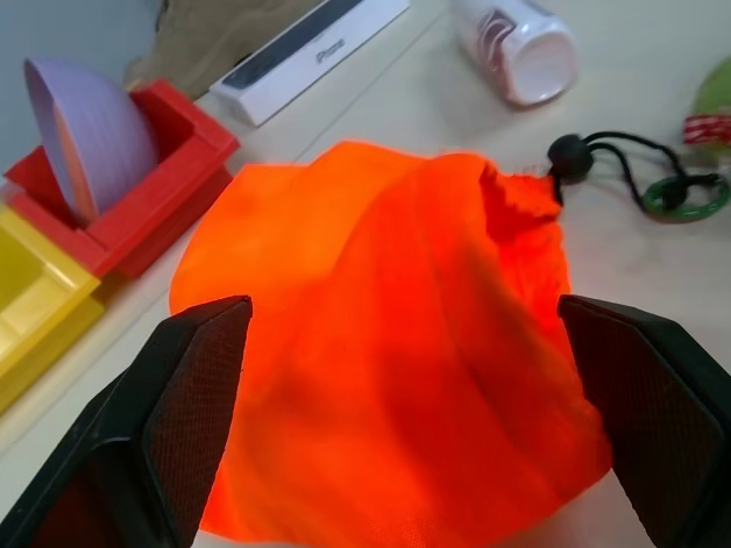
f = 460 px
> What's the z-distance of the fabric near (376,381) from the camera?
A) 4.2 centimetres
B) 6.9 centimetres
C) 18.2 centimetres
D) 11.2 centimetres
D
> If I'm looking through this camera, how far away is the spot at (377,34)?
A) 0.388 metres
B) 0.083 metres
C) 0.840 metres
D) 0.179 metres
A
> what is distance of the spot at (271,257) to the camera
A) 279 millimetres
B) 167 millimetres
B
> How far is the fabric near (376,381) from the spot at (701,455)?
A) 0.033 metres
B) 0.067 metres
B
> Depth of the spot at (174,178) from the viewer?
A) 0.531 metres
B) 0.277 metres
B
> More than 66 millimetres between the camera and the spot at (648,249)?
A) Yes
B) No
A
